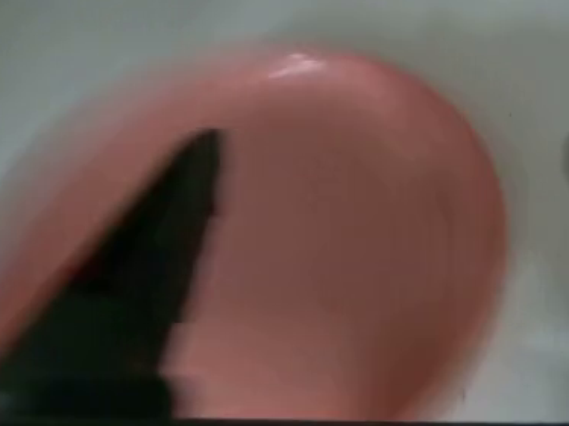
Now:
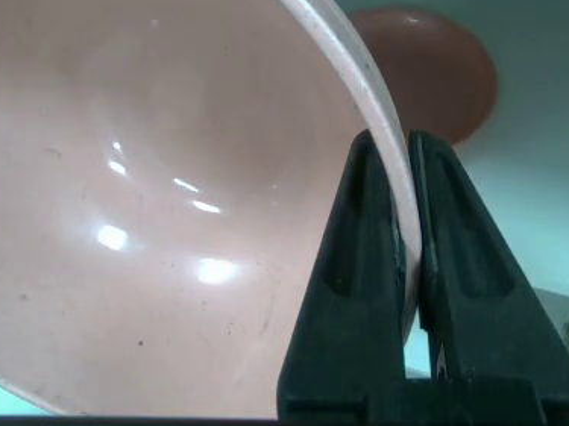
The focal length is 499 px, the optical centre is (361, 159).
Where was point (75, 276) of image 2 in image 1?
out of view
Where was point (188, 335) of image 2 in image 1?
out of view
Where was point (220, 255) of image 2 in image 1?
out of view
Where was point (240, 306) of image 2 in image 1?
out of view
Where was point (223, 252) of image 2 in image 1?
out of view
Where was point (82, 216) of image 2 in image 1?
out of view
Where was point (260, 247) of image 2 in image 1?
out of view
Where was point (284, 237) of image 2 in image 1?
out of view
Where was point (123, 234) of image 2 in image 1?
out of view
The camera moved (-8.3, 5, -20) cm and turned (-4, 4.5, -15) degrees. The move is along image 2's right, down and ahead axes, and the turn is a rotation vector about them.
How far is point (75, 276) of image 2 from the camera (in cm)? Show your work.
In image 1: out of view, so can't triangulate
Depth ≈ 16.6 cm
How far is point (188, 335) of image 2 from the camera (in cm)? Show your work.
In image 1: out of view, so can't triangulate
Depth ≈ 16.4 cm
